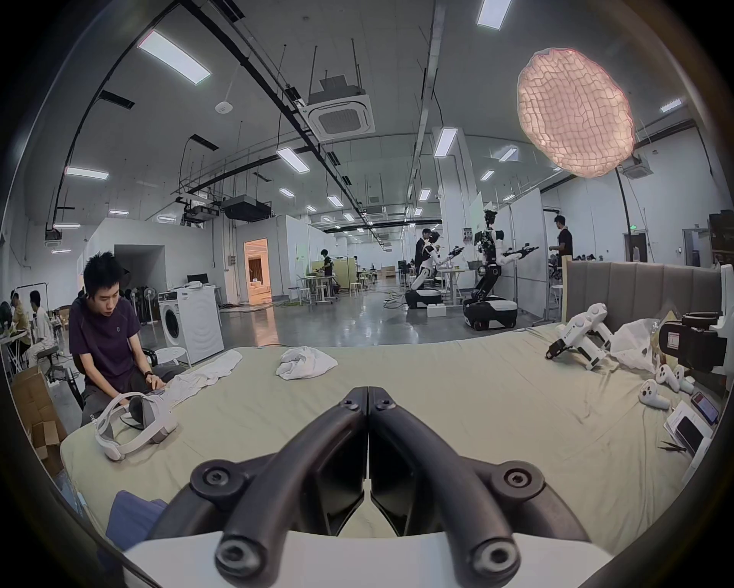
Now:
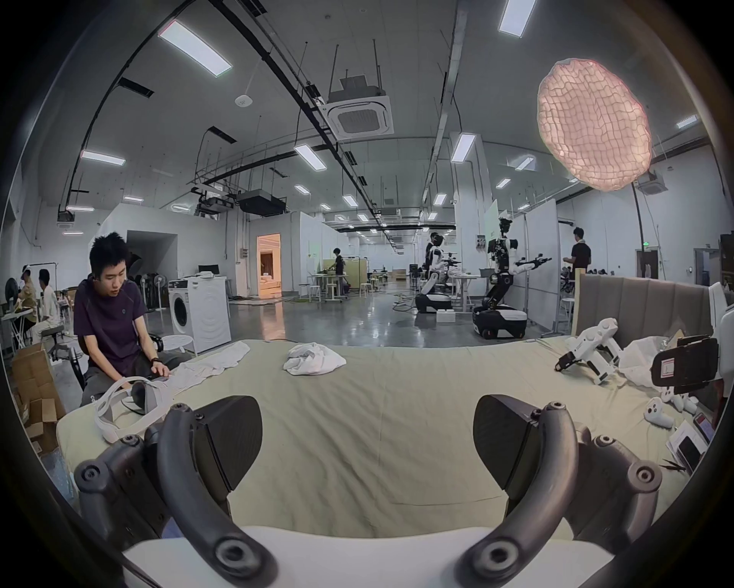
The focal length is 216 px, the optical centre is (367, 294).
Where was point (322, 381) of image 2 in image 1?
[315, 384]
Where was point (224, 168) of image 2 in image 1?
[208, 176]
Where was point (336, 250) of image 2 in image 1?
[324, 252]
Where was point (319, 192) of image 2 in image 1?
[303, 194]
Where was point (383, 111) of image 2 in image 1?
[363, 110]
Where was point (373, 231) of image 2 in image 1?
[360, 230]
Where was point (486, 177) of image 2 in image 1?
[469, 170]
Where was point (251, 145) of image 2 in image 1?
[234, 151]
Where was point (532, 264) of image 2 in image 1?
[519, 254]
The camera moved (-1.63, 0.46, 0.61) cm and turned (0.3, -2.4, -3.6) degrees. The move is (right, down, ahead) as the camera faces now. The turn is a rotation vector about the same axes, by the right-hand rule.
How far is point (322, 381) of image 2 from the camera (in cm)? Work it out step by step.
Same point in image 1: (315, 384)
Lens distortion: small
With the camera's turn undone = (315, 384) rotated by (-0.3, 2.4, 3.6) degrees = (319, 381)
Shift in x = 319 - 322 = -3 px, too small to triangulate
Depth: about 69.5 cm
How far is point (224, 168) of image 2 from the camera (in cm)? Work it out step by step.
Same point in image 1: (208, 176)
Lens distortion: too large to triangulate
Depth: about 530.7 cm
